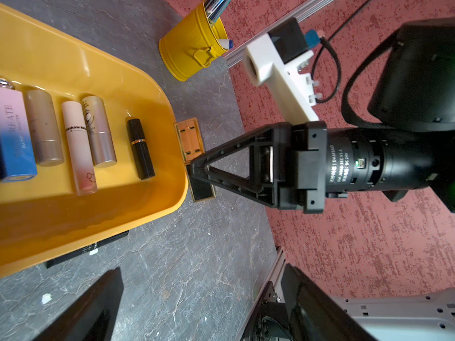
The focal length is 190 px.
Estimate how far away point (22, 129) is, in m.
0.157
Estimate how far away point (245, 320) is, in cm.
40.1
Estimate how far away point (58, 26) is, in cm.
23.0
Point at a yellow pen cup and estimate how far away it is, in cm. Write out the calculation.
Position in the image: (191, 50)
Opposite edges: (167, 67), (221, 21)
Size in pixels = sqrt((221 - 167)^2 + (67 - 21)^2) = 71 px
Actual size ≈ 14.8 cm
Distance = focal length * actual size / size in pixels = 190 * 14.8 / 71 = 39.6 cm
